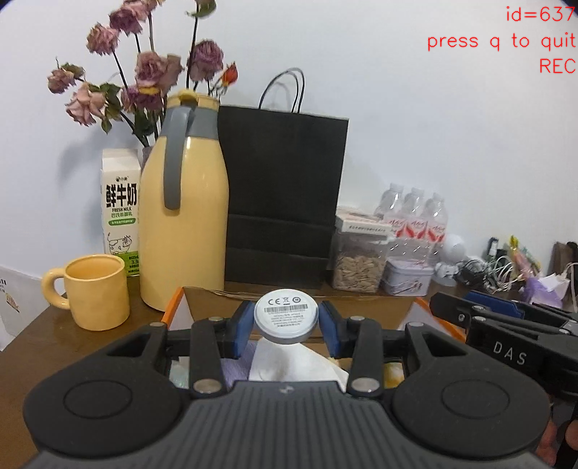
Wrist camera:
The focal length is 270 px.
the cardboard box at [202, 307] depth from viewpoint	313 millimeters
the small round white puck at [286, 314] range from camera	142 millimeters
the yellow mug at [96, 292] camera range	268 millimeters
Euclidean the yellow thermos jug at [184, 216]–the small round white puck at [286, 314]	237 millimeters
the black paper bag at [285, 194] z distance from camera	478 millimeters
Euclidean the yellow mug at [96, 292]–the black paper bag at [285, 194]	347 millimeters
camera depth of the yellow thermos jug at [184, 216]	327 millimeters
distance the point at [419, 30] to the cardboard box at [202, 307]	800 millimeters
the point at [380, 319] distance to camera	359 millimeters
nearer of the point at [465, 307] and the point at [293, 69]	the point at [465, 307]
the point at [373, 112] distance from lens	549 millimeters
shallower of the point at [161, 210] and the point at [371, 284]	the point at [161, 210]
